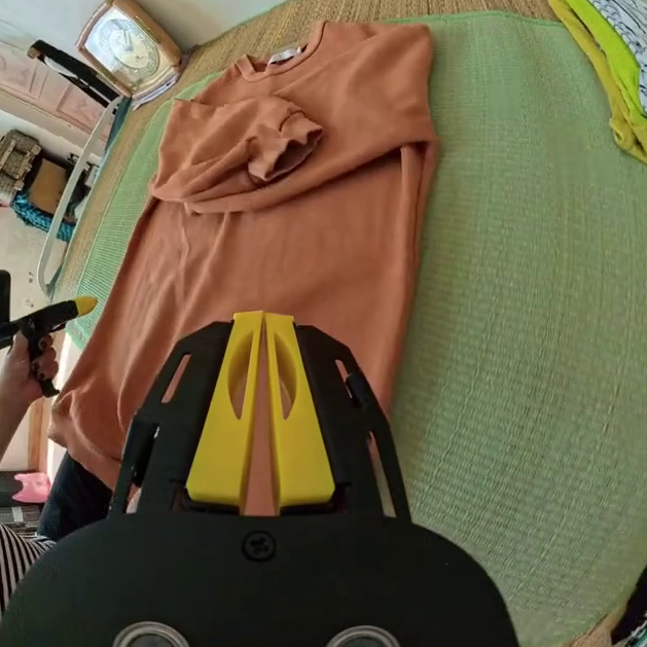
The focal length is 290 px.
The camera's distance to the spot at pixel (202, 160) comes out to 38.3 cm.
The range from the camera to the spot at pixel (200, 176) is 32.6 cm.
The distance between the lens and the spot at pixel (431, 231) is 24.9 cm.
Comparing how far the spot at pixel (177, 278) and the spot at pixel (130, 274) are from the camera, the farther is the spot at pixel (130, 274).
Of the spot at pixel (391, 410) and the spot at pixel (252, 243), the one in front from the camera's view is the spot at pixel (391, 410).
